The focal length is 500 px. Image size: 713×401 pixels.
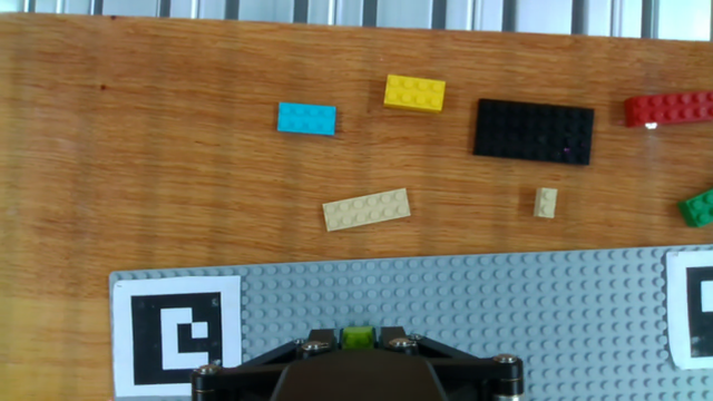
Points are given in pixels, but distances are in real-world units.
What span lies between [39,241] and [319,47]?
19.7 centimetres

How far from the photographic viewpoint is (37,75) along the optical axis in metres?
0.294

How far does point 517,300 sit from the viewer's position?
283mm

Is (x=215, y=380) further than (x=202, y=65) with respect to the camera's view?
No

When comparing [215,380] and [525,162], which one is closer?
[215,380]

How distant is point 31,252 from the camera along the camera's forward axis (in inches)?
11.47

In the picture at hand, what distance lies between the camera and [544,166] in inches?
11.29

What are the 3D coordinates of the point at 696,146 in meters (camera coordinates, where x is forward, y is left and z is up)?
(0.285, -0.190, 0.035)

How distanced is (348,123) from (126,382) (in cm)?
19.4

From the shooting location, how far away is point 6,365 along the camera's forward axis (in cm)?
29.0

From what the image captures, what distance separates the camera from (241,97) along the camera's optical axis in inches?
11.48

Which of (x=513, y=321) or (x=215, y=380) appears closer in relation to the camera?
(x=215, y=380)

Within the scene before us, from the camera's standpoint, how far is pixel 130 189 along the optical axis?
291mm

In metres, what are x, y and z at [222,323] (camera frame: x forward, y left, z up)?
(0.285, 0.078, -0.066)

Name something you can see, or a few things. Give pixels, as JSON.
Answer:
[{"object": "small lime-green brick", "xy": [357, 336]}]

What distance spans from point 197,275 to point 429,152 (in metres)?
0.150

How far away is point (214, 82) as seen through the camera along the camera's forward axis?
29.2 cm

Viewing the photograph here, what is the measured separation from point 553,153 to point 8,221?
0.314 metres
